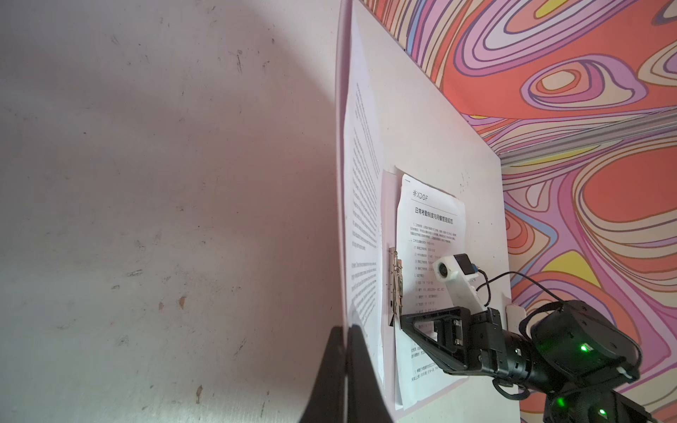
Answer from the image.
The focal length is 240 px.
i need the depth for point [593, 237]
Report lengths in centimeters. No need to be exact.
Around 62 centimetres.
camera to point [618, 46] distance pls
Report lengths in centimeters. No need to be exact.
Somewhere near 45 centimetres.
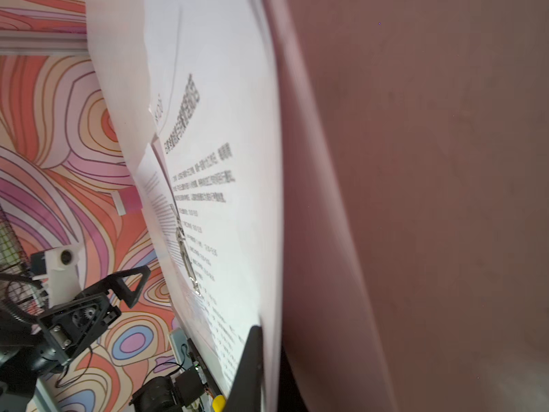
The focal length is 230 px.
i need the depth for point [8, 330]
Report lengths in centimeters. No need to be exact.
Around 30 centimetres.
camera to point [125, 361] distance pls
Report lengths in centimeters. No need to be exact.
Somewhere near 72 centimetres.
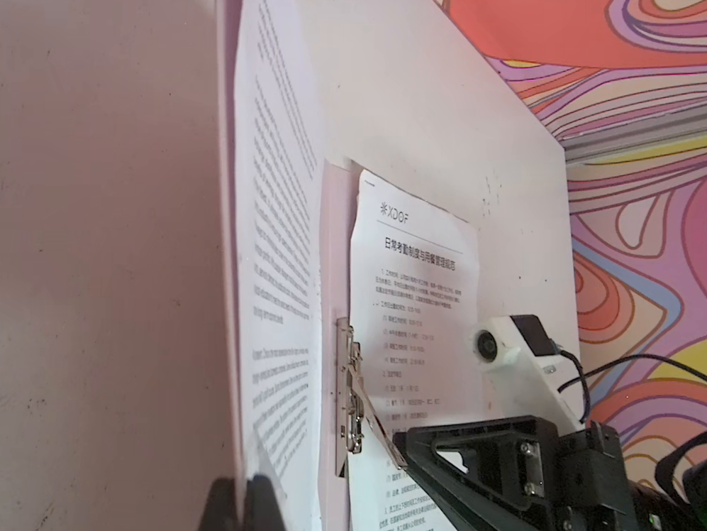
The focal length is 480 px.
i need the depth for point [409, 432]
Report lengths in centimeters. No need to be exact.
Around 31 centimetres.
camera to point [632, 505] distance pls
Report lengths in centimeters. No need to be exact.
Somewhere near 31 centimetres.
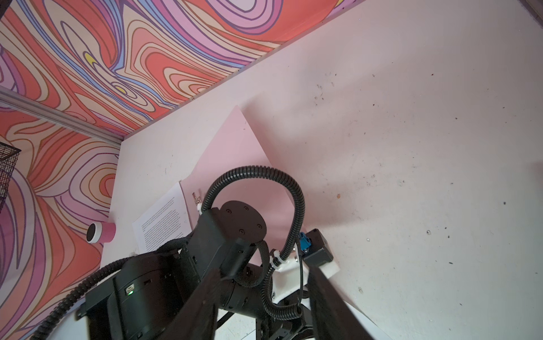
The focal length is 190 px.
i need the depth for point [161, 95]
Report lengths in centimeters. No need to be exact.
Around 65 centimetres.
camera to point [74, 17] distance pls
Report lengths in centimeters. No need to be exact.
Somewhere near 44 centimetres.
